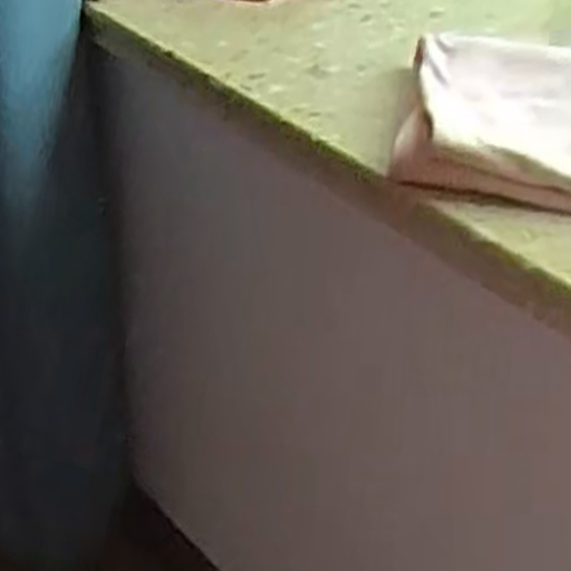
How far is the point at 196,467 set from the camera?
1.178 m

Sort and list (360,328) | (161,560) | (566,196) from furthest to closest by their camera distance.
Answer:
(161,560) > (360,328) > (566,196)

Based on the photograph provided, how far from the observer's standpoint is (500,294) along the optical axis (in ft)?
2.373

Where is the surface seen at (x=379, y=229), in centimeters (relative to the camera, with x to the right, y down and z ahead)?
(6.9, -4.0, 79.4)

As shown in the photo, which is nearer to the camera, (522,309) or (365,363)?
(522,309)

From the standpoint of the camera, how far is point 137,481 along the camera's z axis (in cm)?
123.3

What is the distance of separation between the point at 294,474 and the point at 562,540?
1.006 feet

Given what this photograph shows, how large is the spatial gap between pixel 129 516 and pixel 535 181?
2.351 ft

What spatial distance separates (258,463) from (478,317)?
41.9 cm

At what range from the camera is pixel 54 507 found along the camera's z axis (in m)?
1.235

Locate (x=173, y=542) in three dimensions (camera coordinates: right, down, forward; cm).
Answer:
(-12.9, 29.7, 121.6)

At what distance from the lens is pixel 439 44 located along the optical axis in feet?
2.750

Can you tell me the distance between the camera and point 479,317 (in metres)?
0.770

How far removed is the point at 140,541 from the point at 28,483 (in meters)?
0.148

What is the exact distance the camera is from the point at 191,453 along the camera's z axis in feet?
3.857

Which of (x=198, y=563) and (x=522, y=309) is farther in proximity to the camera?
(x=198, y=563)

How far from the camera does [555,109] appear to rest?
31.40 inches

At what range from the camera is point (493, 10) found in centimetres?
99.8

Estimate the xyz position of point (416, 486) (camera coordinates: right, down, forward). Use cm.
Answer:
(12.3, 18.8, 99.8)

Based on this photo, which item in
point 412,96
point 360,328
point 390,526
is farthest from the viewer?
point 390,526

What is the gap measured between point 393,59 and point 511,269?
0.904ft

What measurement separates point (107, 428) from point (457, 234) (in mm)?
637

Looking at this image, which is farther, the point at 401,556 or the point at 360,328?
the point at 401,556
